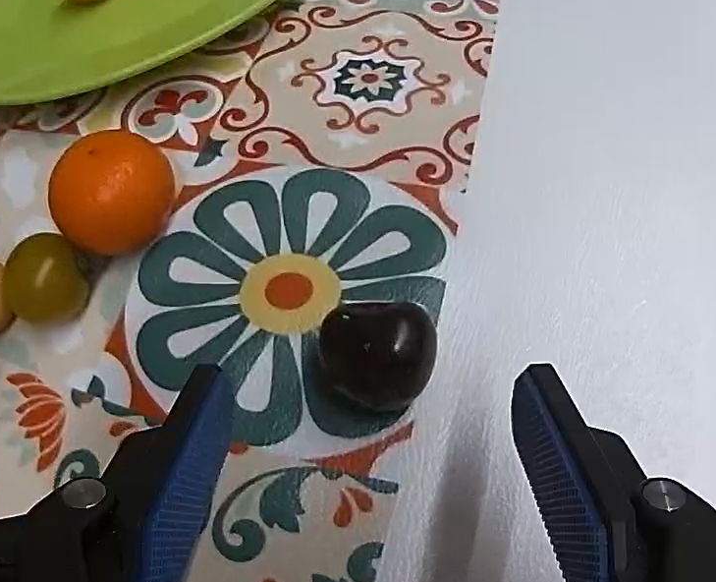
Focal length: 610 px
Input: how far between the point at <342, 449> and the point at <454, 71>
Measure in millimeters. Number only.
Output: 143
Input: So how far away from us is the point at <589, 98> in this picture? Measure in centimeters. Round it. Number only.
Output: 20
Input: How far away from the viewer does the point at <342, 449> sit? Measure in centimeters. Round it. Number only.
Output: 15
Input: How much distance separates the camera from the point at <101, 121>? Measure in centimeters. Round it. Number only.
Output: 22
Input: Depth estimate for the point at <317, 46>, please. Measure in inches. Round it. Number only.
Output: 9
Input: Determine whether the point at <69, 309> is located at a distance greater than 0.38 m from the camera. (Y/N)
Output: N
